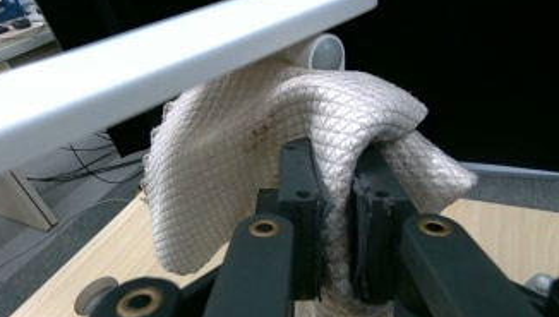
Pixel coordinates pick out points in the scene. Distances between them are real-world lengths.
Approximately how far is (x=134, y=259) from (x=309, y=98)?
43.7cm

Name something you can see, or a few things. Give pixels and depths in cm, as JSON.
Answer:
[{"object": "beige quilted cloth", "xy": [276, 124], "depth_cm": 11.1}]

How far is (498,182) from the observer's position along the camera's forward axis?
131.5cm

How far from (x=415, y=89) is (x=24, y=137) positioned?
111.1cm

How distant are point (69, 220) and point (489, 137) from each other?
1.687 meters

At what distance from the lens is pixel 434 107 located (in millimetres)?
1081

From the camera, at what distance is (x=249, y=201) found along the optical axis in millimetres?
137

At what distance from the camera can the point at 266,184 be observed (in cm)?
13.1

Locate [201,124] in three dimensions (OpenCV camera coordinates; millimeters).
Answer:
(-25, -11, 121)

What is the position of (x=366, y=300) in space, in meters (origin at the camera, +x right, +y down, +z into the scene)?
(0.019, 0.032, 0.084)

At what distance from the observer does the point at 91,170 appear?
6.429ft

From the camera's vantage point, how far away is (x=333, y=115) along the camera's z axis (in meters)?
0.096

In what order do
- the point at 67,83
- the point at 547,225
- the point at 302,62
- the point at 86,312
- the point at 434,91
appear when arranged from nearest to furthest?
the point at 67,83 < the point at 302,62 < the point at 547,225 < the point at 86,312 < the point at 434,91

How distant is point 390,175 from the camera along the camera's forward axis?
3.36 inches

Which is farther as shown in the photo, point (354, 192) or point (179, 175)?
point (179, 175)

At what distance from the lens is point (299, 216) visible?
0.254ft

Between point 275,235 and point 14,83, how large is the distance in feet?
0.229

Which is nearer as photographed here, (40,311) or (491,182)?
(40,311)
